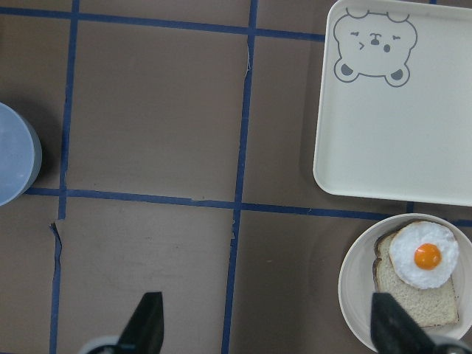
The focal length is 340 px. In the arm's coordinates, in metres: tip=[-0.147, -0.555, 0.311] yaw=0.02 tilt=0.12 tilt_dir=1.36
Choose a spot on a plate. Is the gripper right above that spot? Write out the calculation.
Plate: at (356, 285)
Where the gripper would land: (242, 221)
Gap right in the picture: about 0.156 m
Gap up in the picture: about -0.092 m
Picture right, in the arm's axes = (cos(yaw), sin(yaw)) = (cos(0.02), sin(0.02)) = (1.000, 0.020)
Picture up, in the arm's axes = (-sin(yaw), cos(yaw)) = (-0.020, 1.000)
Move = gap right * picture right + gap up * picture up = 0.156 * (1.000, 0.020) + (-0.092) * (-0.020, 1.000) = (0.158, -0.089) m
New position = tip + move = (-0.147, -0.555) + (0.158, -0.089) = (0.011, -0.644) m
Length of the move = sqrt(0.158^2 + (-0.089)^2) = 0.181 m
Lined up (within 0.02 m)? 0.181 >= 0.02, so no
